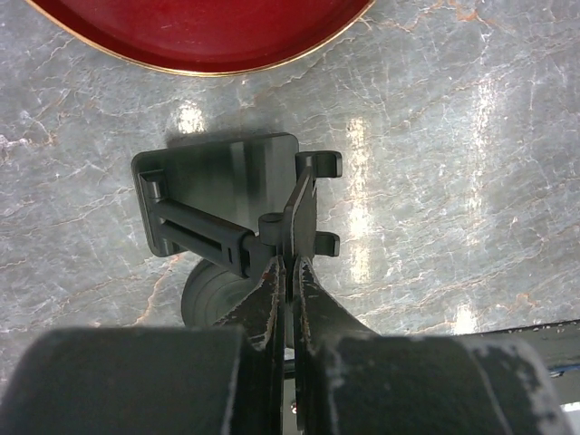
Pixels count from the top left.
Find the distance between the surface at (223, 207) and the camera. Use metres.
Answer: approximately 0.257 m
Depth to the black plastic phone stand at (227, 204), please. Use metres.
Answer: approximately 0.257 m
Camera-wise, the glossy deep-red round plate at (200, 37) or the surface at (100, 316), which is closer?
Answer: the glossy deep-red round plate at (200, 37)
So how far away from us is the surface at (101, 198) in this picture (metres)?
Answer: approximately 0.277 m
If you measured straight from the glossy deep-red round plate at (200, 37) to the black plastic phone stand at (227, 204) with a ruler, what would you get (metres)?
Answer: approximately 0.117 m
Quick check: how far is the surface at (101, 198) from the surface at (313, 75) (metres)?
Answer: approximately 0.189 m
